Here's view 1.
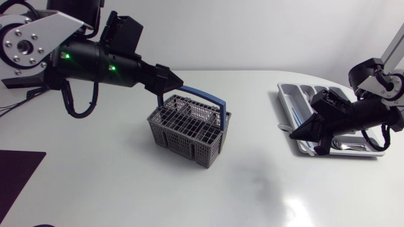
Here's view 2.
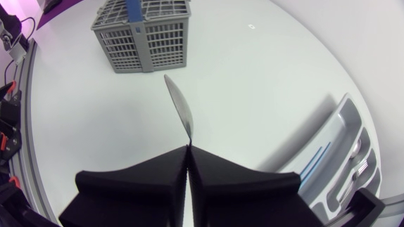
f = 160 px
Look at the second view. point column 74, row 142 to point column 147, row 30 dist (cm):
22.8
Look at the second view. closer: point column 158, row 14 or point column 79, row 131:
point column 158, row 14
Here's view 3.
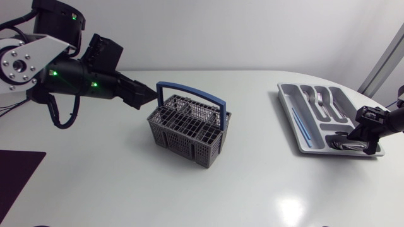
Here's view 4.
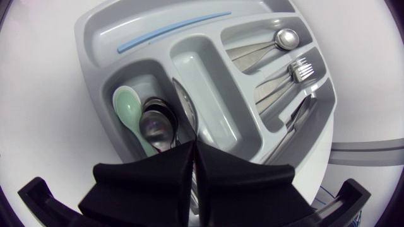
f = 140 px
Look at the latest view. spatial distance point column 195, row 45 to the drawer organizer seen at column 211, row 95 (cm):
5.4
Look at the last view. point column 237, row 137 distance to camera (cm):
15.0
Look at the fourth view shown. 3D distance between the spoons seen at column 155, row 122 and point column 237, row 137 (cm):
8.8
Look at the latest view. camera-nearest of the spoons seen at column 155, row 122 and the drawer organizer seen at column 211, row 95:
spoons
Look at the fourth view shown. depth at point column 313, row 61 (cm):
20.4
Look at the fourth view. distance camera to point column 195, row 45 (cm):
13.1
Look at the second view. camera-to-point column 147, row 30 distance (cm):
19.7
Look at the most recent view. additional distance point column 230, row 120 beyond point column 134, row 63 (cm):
4.3
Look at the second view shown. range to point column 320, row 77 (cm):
33.9
